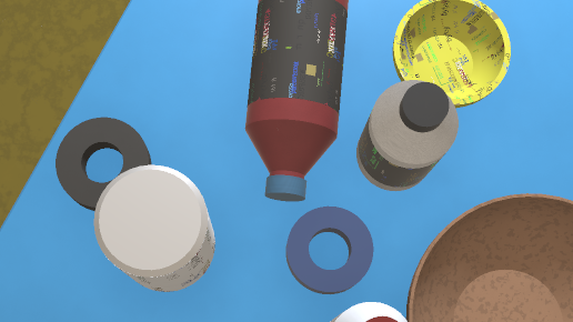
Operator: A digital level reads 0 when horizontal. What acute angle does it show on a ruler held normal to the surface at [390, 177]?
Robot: 0 deg
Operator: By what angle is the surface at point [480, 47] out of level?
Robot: 49 deg
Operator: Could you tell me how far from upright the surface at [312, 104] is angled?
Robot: 68 deg
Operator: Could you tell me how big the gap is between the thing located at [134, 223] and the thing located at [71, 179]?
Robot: 0.005 meters
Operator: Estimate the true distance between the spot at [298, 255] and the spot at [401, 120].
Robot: 0.135 meters
